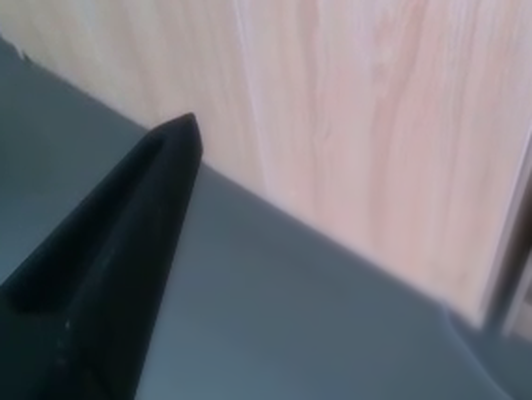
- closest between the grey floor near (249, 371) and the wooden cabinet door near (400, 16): the wooden cabinet door
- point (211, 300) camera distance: 43.9 in
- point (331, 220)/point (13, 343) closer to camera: point (13, 343)
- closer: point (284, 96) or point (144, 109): point (284, 96)
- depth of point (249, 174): 43.6 in
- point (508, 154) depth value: 26.3 in
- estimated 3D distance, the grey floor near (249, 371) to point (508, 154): 22.6 in
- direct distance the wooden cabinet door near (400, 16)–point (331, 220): 17.6 in
